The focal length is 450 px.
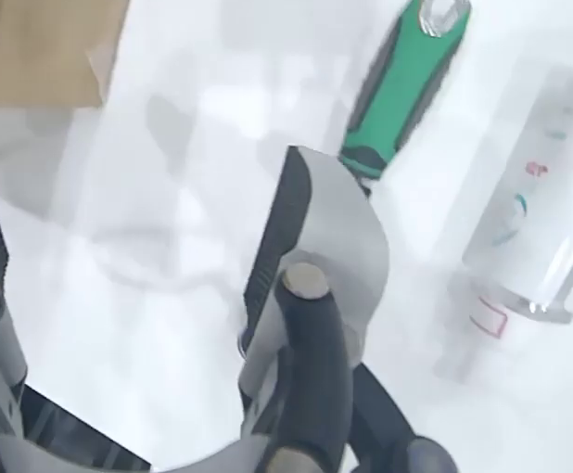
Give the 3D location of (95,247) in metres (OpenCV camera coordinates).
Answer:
(-0.122, 0.012, 0.280)

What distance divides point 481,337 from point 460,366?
1.62 inches

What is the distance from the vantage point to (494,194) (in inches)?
9.37

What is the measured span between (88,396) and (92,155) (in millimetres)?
170

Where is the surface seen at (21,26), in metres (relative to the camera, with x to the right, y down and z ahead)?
(-0.105, -0.083, 0.154)

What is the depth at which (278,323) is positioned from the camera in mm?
88

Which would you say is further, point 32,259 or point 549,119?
point 32,259

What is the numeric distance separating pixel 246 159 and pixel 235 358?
0.389ft

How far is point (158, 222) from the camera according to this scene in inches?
10.58

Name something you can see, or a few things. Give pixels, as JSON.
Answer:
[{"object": "clear tube", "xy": [569, 198]}]

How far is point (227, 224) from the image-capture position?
263 millimetres

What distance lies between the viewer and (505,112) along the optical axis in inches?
8.92

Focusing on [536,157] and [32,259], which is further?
[32,259]

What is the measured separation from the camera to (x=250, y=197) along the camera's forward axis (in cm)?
25.6

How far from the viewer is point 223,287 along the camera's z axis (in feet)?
0.90

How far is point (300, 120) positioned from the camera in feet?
0.79

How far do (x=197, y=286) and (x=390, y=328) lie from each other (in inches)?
4.13
